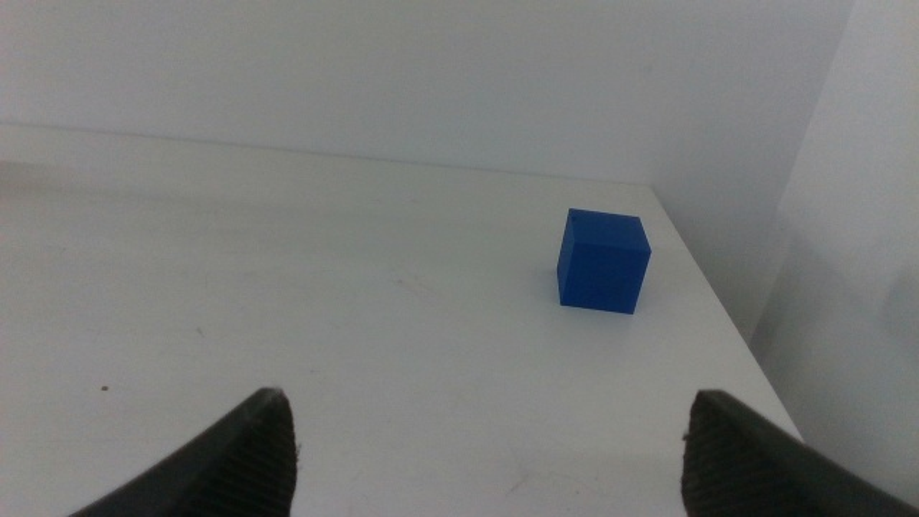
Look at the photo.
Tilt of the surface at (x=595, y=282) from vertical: 5°
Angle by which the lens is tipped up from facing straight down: 60°
